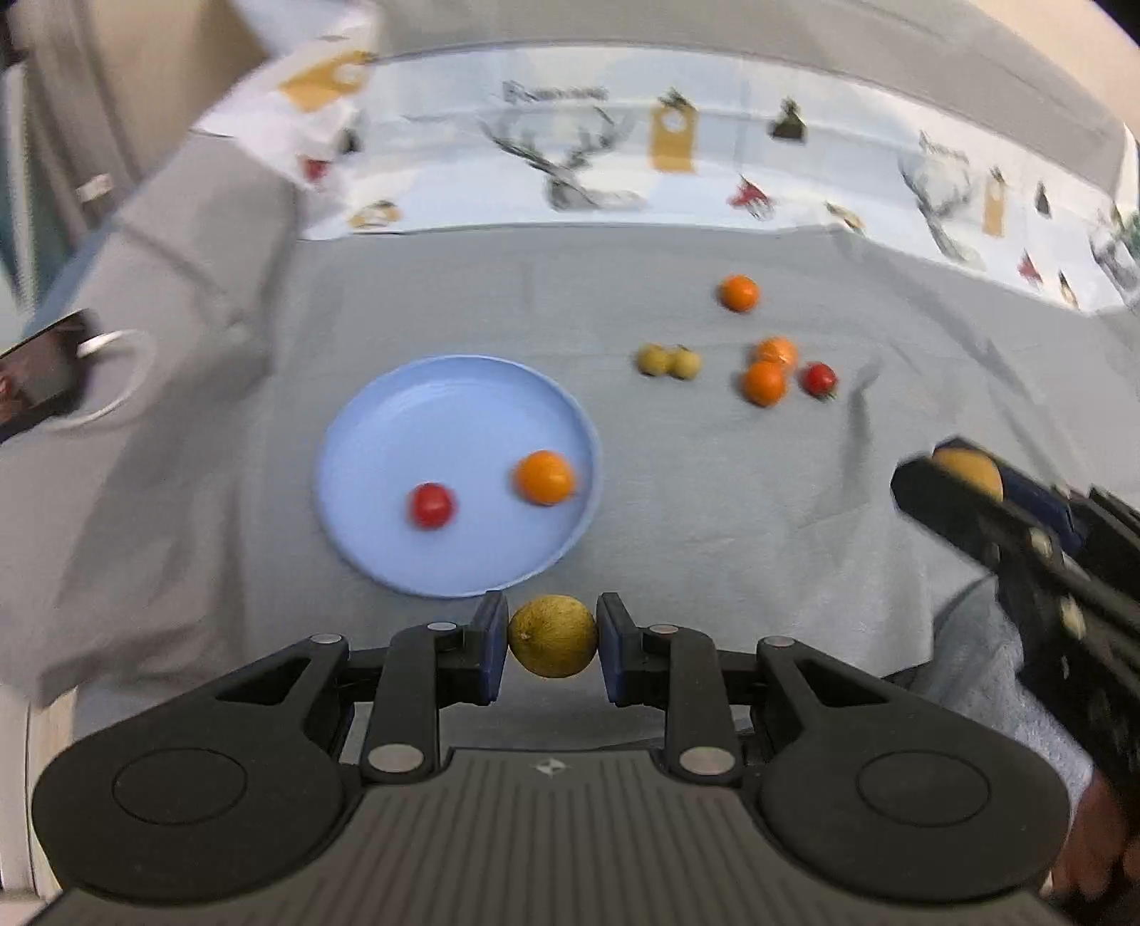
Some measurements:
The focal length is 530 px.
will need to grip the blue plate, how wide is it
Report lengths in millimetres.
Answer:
The blue plate measures 198 mm across.
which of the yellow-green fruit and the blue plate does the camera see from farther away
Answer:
Of the yellow-green fruit and the blue plate, the one with the larger depth is the blue plate.
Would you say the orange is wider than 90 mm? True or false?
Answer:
False
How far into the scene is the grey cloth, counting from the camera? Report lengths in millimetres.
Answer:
The grey cloth appears at a camera distance of 378 mm.
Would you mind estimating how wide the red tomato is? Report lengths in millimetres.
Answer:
To fit around the red tomato, the fingers should spread 33 mm.
